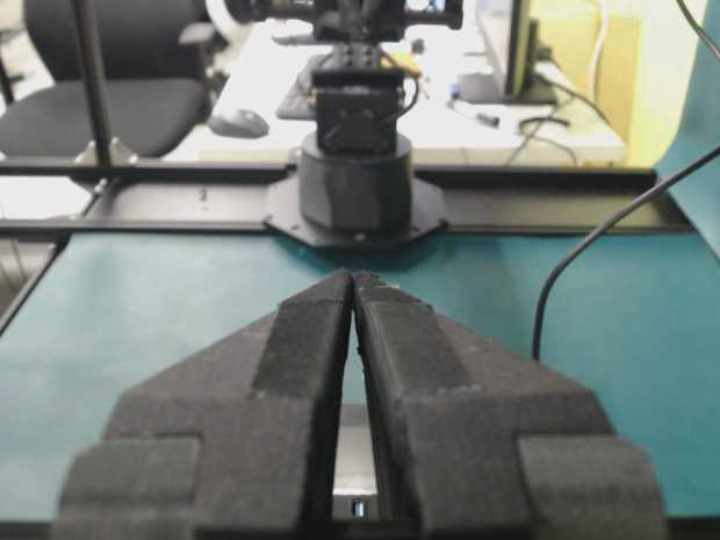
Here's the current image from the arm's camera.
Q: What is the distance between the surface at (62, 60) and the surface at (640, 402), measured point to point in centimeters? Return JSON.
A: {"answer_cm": 186.8}
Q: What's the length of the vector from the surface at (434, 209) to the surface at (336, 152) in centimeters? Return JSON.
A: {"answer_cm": 15.5}
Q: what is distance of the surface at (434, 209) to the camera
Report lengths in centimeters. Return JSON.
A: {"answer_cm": 82.2}
